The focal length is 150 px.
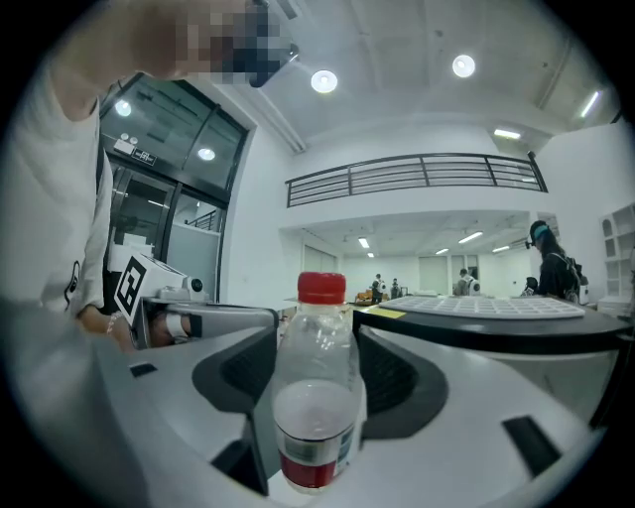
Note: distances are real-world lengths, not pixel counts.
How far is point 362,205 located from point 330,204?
659mm

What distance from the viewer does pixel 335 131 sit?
3.354 meters

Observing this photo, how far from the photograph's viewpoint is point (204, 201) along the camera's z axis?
2.147 m

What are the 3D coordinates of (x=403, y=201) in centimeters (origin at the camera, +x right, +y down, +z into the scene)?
(149.5, -94.9, 241.5)

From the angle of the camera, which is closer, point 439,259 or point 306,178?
point 306,178

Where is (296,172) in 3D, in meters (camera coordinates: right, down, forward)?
(-0.685, -2.279, 3.790)

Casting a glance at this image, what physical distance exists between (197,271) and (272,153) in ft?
10.354

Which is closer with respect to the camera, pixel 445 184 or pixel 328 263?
pixel 445 184

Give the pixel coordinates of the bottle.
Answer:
(316,382)

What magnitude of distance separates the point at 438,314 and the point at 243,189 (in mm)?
3166

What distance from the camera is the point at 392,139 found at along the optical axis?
2834mm

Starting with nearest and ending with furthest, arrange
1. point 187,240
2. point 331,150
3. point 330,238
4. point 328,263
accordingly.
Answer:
point 187,240, point 331,150, point 330,238, point 328,263

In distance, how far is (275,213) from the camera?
336.9 cm

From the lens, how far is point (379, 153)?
2.911 meters

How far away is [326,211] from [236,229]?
1.778m

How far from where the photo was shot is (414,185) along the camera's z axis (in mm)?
2535

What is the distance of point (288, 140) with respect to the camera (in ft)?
11.520

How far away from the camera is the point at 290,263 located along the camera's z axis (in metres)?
3.910
